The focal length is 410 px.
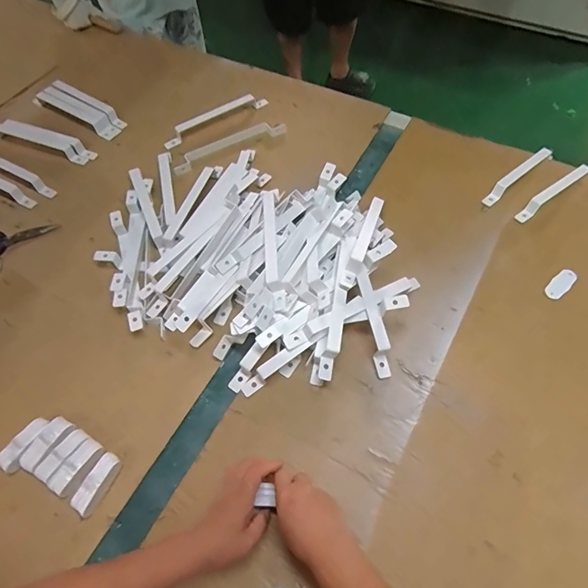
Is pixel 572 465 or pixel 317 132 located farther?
pixel 317 132

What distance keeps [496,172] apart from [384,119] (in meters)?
0.281

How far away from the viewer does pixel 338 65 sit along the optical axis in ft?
7.351

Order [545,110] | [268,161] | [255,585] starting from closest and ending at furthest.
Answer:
[255,585] → [268,161] → [545,110]

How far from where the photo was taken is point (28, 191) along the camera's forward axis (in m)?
0.872

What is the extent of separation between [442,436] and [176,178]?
72.2 centimetres

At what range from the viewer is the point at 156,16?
140.2 cm

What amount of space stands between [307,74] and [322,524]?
97.04 inches

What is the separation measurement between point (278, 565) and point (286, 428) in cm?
17.2

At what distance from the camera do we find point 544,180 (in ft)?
2.730

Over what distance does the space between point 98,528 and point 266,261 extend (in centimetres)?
44.0

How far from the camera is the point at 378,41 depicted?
2.147 m

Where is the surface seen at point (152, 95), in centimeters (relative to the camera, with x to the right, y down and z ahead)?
(-36.6, -51.5, 106.5)

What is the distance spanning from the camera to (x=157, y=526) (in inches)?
21.73

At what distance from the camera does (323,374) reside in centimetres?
61.7

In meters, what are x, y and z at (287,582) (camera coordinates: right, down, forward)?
(-0.008, 0.357, 0.509)

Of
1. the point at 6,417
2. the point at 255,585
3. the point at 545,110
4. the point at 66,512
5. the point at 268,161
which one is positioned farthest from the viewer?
the point at 545,110

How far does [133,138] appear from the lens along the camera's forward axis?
987 mm

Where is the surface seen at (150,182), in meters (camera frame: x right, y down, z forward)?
(-0.297, -0.230, 0.851)

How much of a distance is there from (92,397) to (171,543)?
0.289 m

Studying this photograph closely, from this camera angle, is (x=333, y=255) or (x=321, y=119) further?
(x=321, y=119)

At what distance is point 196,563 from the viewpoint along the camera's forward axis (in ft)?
1.511

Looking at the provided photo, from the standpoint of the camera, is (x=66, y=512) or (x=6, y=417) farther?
(x=6, y=417)
